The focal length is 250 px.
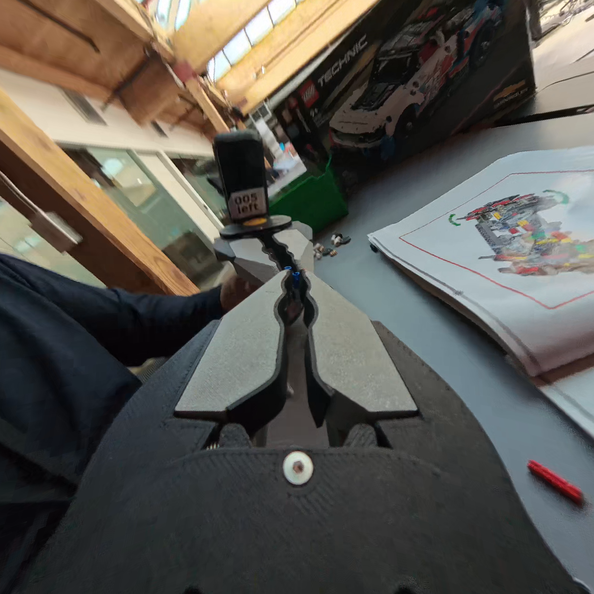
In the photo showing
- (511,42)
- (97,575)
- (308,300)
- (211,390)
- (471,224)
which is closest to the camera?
(97,575)

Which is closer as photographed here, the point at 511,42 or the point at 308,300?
the point at 308,300

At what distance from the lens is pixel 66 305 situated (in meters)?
0.34

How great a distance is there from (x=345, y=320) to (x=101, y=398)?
1.106 ft

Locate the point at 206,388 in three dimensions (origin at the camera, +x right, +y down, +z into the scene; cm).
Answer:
(-2.5, 2.6, 7.0)

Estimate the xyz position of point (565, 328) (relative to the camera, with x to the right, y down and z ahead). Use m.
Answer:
(0.131, 0.015, 0.122)

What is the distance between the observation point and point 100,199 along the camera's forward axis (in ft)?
2.94

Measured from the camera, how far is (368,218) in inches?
17.33

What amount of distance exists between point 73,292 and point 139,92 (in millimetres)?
5822

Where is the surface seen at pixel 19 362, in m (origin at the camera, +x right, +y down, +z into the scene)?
(-0.285, 0.068, 0.257)

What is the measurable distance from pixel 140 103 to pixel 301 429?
20.092ft

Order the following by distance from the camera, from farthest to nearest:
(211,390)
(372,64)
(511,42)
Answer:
(372,64) → (511,42) → (211,390)

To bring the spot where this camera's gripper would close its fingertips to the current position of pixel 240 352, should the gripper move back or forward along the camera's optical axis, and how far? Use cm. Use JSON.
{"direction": "back", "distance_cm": 7.1}

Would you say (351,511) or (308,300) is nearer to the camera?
(351,511)

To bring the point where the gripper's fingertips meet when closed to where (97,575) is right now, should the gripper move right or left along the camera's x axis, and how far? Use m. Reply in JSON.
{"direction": "left", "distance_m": 0.030}

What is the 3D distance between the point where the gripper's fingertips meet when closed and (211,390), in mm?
95

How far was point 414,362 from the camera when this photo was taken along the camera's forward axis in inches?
3.11

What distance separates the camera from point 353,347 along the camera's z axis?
0.08 m

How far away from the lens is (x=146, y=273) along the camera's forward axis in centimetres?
90.9

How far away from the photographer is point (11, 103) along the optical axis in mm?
784

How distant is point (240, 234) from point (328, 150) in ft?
1.73

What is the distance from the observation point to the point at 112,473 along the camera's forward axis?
52 millimetres

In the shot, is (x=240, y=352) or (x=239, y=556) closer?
(x=239, y=556)

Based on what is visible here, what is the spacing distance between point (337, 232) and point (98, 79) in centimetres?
554.2

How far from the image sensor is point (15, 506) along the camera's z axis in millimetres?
206

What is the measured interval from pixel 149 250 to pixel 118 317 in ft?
2.29

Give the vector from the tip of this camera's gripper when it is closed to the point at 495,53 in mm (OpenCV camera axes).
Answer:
(334, -394, 266)
